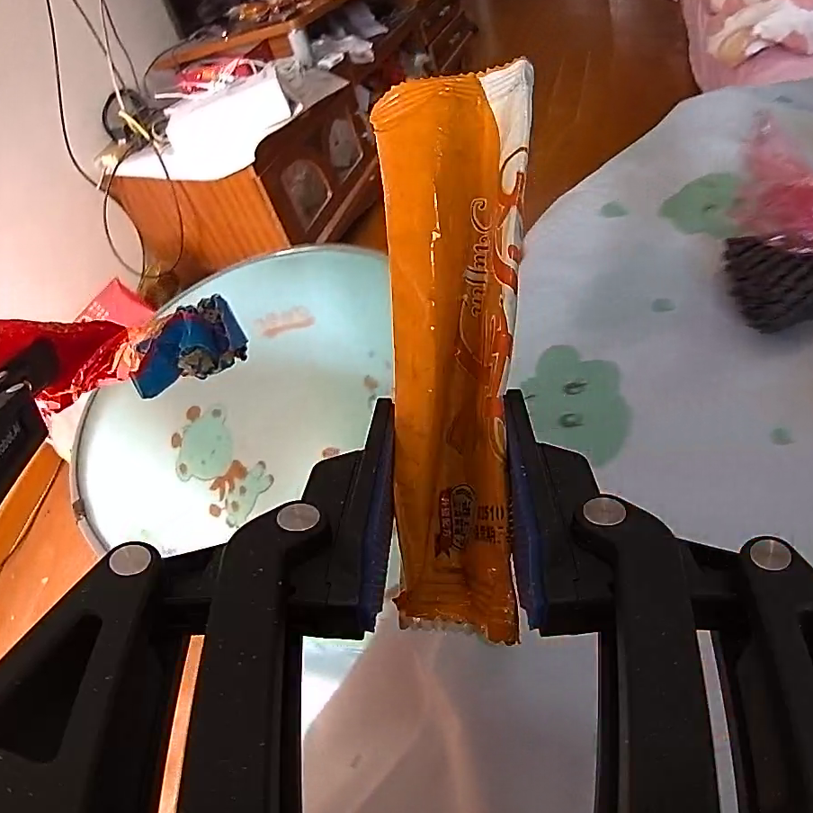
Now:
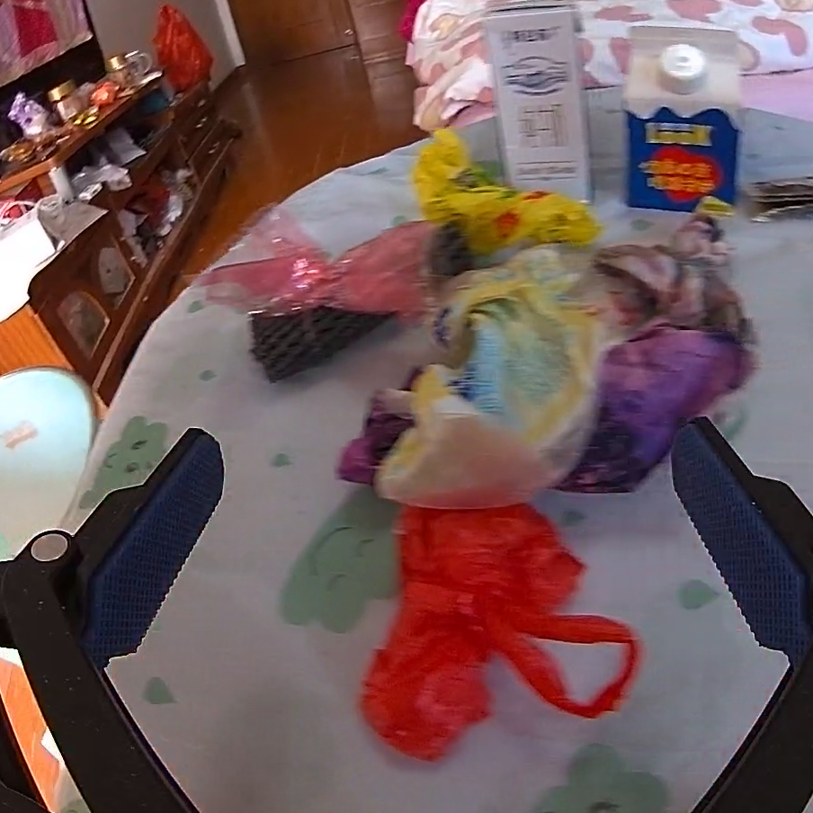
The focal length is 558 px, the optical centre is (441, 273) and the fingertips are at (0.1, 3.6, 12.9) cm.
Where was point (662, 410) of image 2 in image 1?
out of view
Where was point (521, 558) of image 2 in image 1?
out of view
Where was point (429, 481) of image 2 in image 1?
out of view
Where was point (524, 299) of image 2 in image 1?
out of view
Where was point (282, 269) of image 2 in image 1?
[798, 198]
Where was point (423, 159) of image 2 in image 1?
out of view
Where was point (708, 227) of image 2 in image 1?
out of view
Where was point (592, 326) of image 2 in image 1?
out of view
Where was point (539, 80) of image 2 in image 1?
out of view
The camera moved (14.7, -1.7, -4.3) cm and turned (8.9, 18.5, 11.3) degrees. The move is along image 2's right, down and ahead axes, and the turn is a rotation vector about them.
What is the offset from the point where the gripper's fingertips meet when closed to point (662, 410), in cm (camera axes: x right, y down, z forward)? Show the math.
In image 1: out of view, so can't triangulate
Estimated depth ≈ 16.0 cm
Right of the camera ≈ 6.9 cm
Down from the camera ≈ 4.3 cm
Offset = (right, down, depth) - fingertips = (6.9, 4.3, 16.0) - (0.1, 3.6, 12.9) = (6.8, 0.7, 3.1) cm
Would the fingertips close on that exact spot? no
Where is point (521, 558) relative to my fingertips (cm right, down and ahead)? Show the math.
In image 1: out of view, so can't triangulate
Estimated depth ≈ 14.5 cm
Right of the camera ≈ 2.3 cm
Down from the camera ≈ 8.2 cm
Offset = (right, down, depth) - fingertips = (2.3, 8.2, 14.5) - (0.1, 3.6, 12.9) = (2.2, 4.6, 1.6) cm
Would the fingertips close on that exact spot? no
